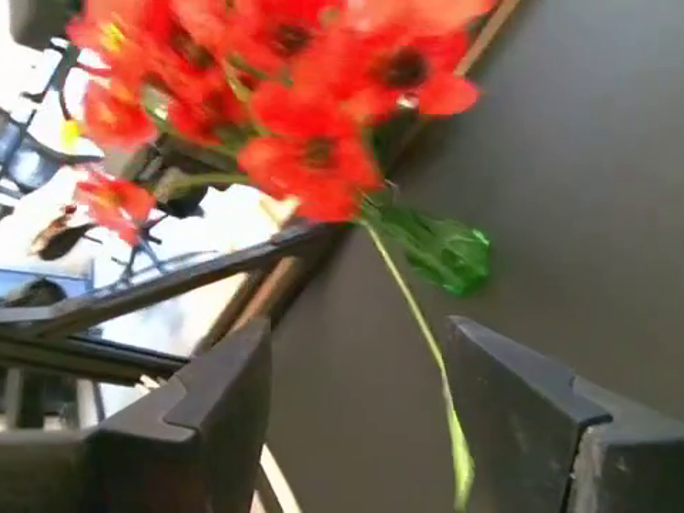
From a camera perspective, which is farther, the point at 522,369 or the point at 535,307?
the point at 535,307

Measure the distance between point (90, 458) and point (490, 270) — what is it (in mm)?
388

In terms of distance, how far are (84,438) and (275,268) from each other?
20.62 inches

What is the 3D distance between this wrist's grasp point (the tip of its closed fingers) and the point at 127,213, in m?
0.225

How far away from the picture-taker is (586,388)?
7.1 cm

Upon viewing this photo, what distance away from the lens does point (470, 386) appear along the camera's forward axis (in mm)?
91

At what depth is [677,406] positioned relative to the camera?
28.5 centimetres

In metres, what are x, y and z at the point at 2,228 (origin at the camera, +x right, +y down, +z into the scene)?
(-1.943, -0.158, 2.537)

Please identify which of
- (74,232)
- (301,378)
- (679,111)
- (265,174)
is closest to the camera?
(265,174)

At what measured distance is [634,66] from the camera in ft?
1.227

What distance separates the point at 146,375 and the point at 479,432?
1.588ft

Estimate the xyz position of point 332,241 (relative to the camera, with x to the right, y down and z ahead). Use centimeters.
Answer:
(-1.1, -1.7, 52.7)

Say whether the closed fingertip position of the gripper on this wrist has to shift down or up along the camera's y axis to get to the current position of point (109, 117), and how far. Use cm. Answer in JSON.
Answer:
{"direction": "up", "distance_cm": 9.3}

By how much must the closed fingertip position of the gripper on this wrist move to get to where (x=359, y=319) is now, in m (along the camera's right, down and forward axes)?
(0.011, 0.046, 0.357)

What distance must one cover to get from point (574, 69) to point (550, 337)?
0.237 metres

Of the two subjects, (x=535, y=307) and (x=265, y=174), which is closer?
(x=265, y=174)

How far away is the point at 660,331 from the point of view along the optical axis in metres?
0.303

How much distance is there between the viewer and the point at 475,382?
89 mm

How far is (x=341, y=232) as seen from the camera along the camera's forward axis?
526mm

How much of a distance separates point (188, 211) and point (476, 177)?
0.867 ft

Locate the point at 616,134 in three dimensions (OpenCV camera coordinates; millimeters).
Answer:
(214, -95, 365)

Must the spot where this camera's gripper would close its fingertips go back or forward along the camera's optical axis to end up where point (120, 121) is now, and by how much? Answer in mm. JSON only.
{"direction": "forward", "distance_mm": 132}

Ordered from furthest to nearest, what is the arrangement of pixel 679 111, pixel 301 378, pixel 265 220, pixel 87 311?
pixel 265 220 → pixel 301 378 → pixel 87 311 → pixel 679 111

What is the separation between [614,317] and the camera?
0.322 m

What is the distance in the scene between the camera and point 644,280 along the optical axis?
12.56 inches

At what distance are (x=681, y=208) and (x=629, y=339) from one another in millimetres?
97

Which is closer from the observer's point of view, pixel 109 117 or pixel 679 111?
pixel 109 117
